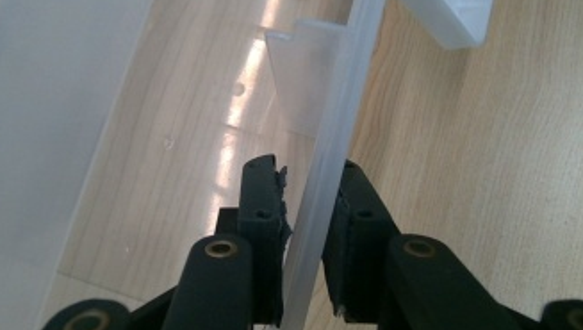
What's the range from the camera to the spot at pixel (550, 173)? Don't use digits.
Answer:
Seven inches
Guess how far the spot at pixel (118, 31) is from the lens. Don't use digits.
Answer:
Seven inches
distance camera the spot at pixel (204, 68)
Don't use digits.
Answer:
Seven inches
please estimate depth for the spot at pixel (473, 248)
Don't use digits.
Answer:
Seven inches
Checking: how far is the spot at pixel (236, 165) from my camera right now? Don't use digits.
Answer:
Seven inches
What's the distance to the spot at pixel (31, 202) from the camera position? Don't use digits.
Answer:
Seven inches
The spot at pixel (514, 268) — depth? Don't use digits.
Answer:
Seven inches
